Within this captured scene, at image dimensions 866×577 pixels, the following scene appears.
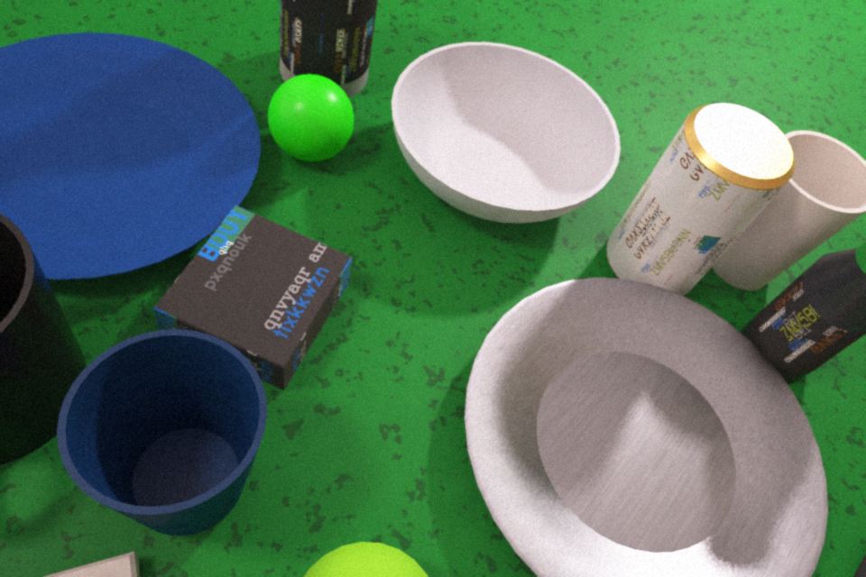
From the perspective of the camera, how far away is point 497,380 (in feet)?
1.31

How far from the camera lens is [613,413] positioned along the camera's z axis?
41.4 centimetres

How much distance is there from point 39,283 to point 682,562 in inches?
13.53

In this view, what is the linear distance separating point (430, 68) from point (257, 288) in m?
0.22

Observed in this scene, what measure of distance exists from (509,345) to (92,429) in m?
0.23

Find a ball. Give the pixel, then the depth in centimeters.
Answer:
(310, 117), 44.0 centimeters

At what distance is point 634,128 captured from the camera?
1.863 feet

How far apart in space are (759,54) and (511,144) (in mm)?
309

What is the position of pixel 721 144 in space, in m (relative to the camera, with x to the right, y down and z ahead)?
(0.159, -0.080, 0.383)

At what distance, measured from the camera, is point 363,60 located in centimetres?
50.7

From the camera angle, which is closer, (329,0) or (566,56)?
(329,0)

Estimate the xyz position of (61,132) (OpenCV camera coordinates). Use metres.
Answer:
(-0.242, -0.102, 0.453)

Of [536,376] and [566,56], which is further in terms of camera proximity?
[566,56]

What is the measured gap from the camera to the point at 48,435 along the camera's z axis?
1.134 feet

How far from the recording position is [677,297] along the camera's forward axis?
1.481 ft

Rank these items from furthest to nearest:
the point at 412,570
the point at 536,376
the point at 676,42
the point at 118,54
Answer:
the point at 676,42 > the point at 118,54 > the point at 536,376 > the point at 412,570

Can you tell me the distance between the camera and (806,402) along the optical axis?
44.9 centimetres

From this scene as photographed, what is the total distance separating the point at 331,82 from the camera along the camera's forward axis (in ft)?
1.50
